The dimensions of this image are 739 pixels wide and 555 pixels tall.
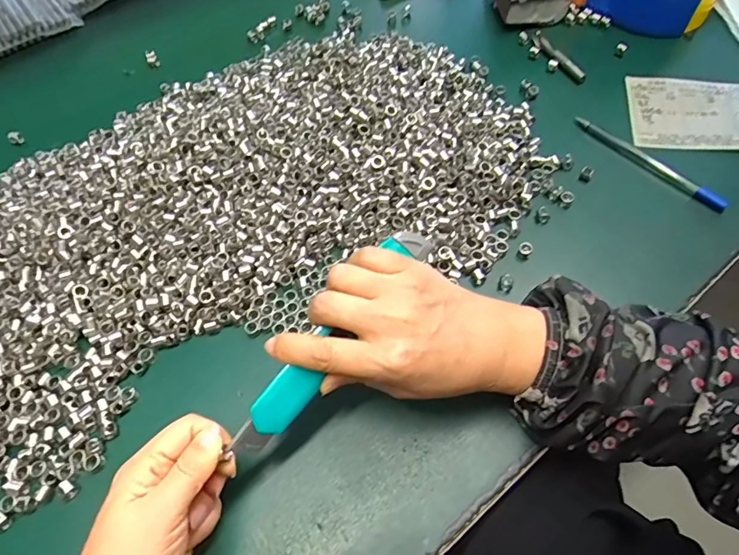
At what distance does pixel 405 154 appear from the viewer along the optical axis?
40.0 cm

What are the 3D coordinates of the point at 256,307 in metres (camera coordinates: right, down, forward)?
(-0.084, 0.023, 0.356)

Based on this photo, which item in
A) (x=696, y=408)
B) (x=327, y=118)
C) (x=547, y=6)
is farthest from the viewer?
(x=547, y=6)

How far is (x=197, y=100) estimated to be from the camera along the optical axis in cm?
46.8

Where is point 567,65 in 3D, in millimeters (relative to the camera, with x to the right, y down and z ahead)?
(196, -210, 471)

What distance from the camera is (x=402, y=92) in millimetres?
446

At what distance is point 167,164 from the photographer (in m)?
0.399

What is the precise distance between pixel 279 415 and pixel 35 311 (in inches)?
8.76

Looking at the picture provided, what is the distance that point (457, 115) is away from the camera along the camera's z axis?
441mm

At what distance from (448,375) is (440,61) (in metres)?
0.355

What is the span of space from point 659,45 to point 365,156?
32.8 centimetres

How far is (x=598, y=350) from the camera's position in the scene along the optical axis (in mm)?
263

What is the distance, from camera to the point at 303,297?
1.173 ft

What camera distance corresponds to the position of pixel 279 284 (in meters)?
0.366

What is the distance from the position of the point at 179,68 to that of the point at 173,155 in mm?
164

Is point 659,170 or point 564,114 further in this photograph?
point 564,114

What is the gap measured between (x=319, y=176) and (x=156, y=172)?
136 millimetres

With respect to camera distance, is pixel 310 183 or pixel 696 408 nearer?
pixel 696 408

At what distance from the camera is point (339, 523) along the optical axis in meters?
0.287

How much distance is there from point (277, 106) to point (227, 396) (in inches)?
10.83

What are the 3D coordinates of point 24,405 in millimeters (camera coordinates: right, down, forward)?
(-239, 89, 329)

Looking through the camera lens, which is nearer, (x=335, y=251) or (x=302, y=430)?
(x=302, y=430)

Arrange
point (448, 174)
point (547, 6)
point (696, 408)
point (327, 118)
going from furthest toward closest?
point (547, 6), point (327, 118), point (448, 174), point (696, 408)
